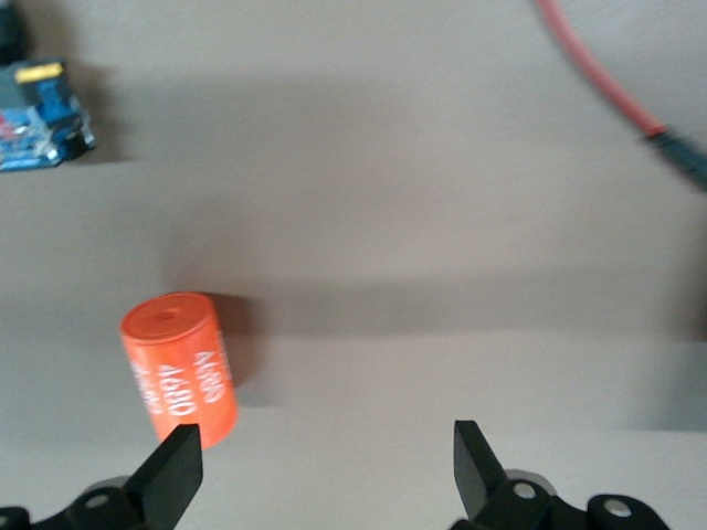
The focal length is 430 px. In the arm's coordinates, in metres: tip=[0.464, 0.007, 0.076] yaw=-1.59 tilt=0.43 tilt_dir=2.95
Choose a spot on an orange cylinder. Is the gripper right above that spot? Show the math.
Orange cylinder: pixel (179, 367)
Where the gripper would land: (349, 306)
Offset right in the picture ≈ -0.084 m
Offset up in the picture ≈ -0.012 m
Picture right, in the arm's axes = (cos(yaw), sin(yaw)) = (cos(-1.59), sin(-1.59)) = (-0.019, -1.000)
Picture up, in the arm's axes = (-sin(yaw), cos(yaw)) = (1.000, -0.019)
Move = offset right × picture right + offset up × picture up = -0.084 × (-0.019, -1.000) + (-0.012) × (1.000, -0.019) = (-0.010, 0.084) m
New position = tip + move = (0.464, 0.007) + (-0.010, 0.084) = (0.454, 0.091) m
Distance to move = √((-0.010)² + 0.084²) = 0.085 m
Lined up (within 0.02 m)? 0.085 ≥ 0.02, so no
